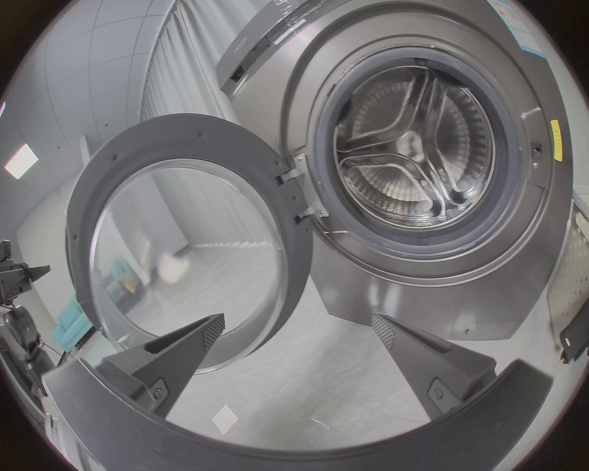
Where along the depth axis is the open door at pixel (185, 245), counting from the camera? 115.9 in
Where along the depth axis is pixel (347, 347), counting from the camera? 16.6 in
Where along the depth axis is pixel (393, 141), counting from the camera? 14.9 in
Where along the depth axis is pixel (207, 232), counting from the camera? 82.3 in
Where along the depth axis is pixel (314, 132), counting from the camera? 9.3 in
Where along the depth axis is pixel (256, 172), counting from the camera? 9.3 in
